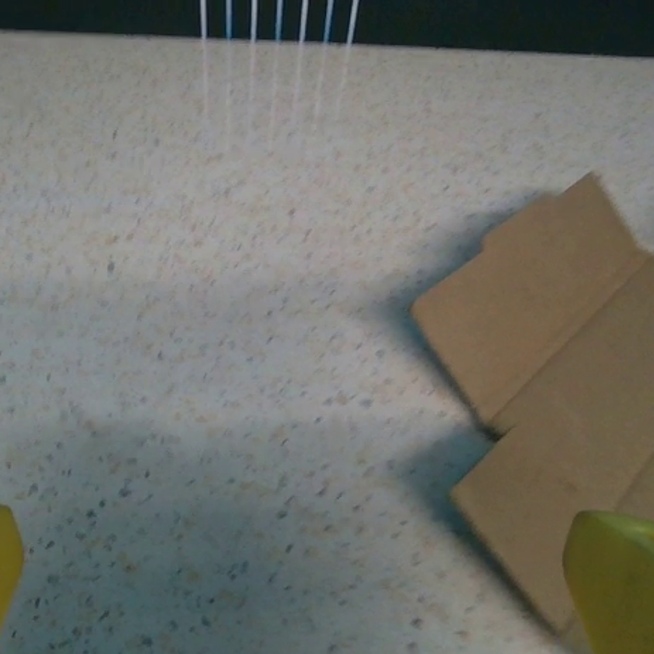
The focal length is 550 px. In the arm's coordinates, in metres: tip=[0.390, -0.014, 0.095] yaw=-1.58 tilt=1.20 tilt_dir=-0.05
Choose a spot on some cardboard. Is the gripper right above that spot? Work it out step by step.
Cardboard: at (575, 339)
Spot straight below the gripper: (263, 652)
Offset right in the picture ~ 0.134 m
Offset up in the picture ~ 0.125 m
Picture right, in the arm's axes = (cos(yaw), sin(yaw)) = (cos(-1.58), sin(-1.58)) = (-0.009, -1.000)
Picture up, in the arm's axes = (-sin(yaw), cos(yaw)) = (1.000, -0.009)
Move = offset right * picture right + offset up * picture up = 0.134 * (-0.009, -1.000) + 0.125 * (1.000, -0.009) = (0.124, -0.135) m
Goal = tip + move = (0.390, -0.014) + (0.124, -0.135) = (0.514, -0.149) m
Length of the move = sqrt(0.124**2 + (-0.135)**2) = 0.183 m
Lined up (within 0.02 m)? 0.183 >= 0.02, so no
